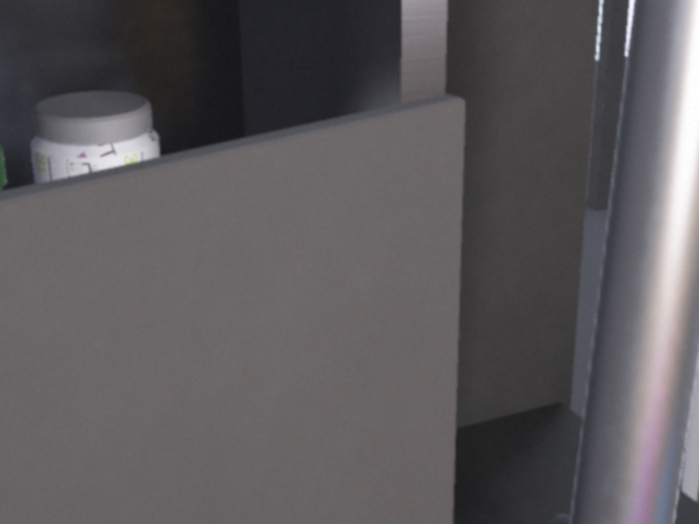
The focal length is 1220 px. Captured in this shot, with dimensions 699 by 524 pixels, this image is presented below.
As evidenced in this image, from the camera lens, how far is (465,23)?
0.924 metres

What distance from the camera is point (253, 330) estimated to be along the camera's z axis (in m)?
0.327

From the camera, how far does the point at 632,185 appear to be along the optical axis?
1.910 feet

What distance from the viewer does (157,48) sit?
0.738 metres

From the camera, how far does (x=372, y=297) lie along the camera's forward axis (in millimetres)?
352

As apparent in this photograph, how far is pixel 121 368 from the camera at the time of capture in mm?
303

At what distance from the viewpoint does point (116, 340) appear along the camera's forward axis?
0.983ft

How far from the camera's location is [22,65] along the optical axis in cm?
72.1

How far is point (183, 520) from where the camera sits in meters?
0.330
